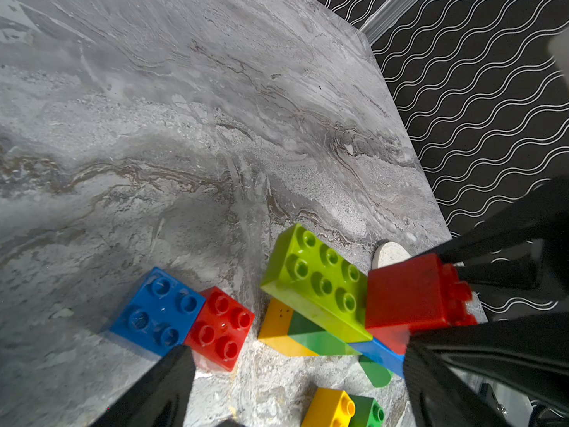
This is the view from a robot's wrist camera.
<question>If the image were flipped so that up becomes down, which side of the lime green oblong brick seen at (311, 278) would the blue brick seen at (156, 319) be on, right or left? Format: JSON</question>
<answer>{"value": "left"}</answer>
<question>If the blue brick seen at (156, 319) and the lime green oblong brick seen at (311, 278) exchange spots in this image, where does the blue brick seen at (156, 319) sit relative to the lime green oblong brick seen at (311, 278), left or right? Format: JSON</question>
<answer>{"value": "right"}</answer>
